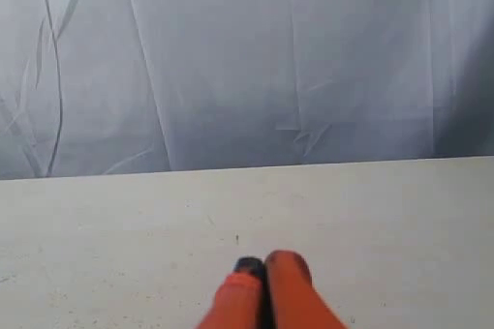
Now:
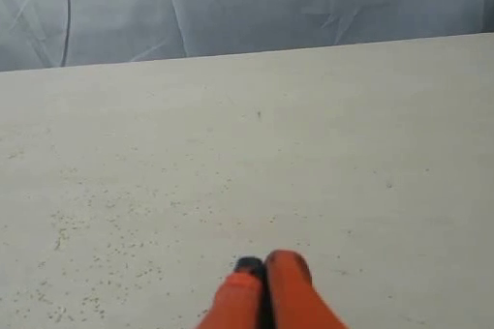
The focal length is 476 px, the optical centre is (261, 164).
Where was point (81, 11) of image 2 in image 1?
[73, 121]
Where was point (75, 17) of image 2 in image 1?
[66, 126]
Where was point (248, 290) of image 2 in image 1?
on the gripper
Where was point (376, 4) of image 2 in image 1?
[341, 124]
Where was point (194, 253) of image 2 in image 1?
out of view
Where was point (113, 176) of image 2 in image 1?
[102, 303]
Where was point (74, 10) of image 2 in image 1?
[65, 120]
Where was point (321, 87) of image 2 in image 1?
[292, 210]
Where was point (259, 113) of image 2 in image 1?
[237, 236]
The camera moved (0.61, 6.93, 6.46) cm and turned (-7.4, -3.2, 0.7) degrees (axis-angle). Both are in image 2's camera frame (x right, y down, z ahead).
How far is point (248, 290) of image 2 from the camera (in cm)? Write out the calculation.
In image 1: it moves with the camera, so can't triangulate
Depth ~ 9.7 cm
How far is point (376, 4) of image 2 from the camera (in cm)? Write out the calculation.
In image 1: (341, 124)
Lens distortion: small
Without the rotation = (341, 124) rotated by (7.4, 3.2, -0.7) degrees = (370, 59)
Parallax in y = 59 - 4 = 55 px
Pixels from centre = 59 - 164 = -105 px
Depth = (focal length * move down - pixels from centre * move ahead) / parallax = (476 * 6.93 - (-105) * 6.46) / 55 = (3298.68 - (-678.3)) / 55 = 3976.98 / 55 = 72.3 cm
